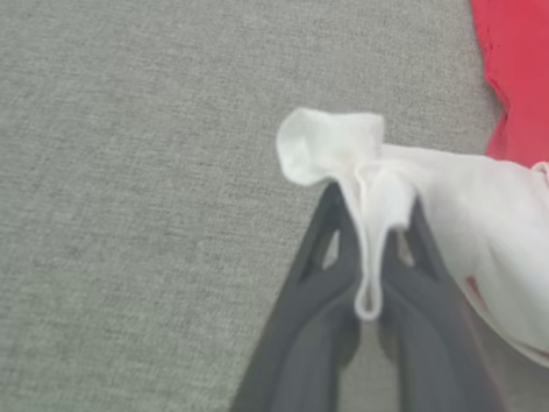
the spot at pixel (x=133, y=101) depth: 22.6 cm.
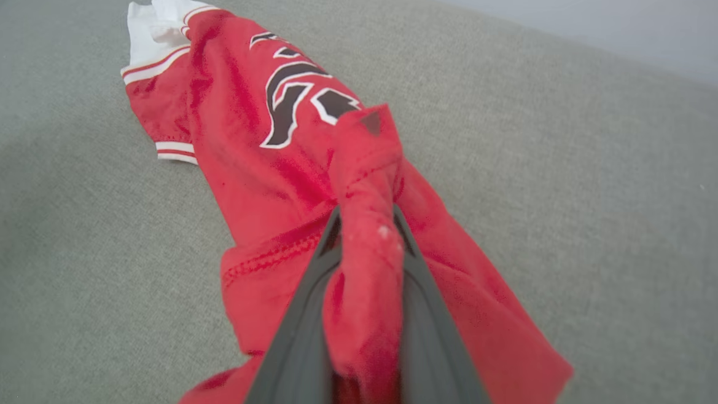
the spot at pixel (x=287, y=49) depth: 16.5 cm.
